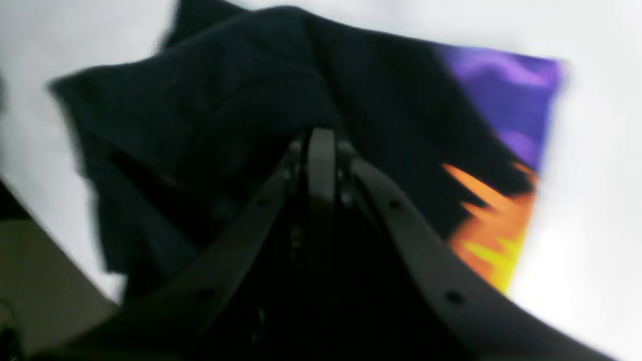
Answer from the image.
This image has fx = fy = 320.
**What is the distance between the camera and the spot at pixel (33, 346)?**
approximately 55.0 inches

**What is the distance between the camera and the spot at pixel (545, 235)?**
approximately 5.6 inches

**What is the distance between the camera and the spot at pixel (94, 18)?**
approximately 9.0 inches

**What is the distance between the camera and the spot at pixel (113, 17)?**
approximately 8.8 inches

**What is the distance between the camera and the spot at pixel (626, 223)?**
approximately 5.2 inches

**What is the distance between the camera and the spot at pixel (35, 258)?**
approximately 54.1 inches

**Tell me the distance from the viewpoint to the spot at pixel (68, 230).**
approximately 10.1 inches

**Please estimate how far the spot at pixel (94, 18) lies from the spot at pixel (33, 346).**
approximately 71.3 inches

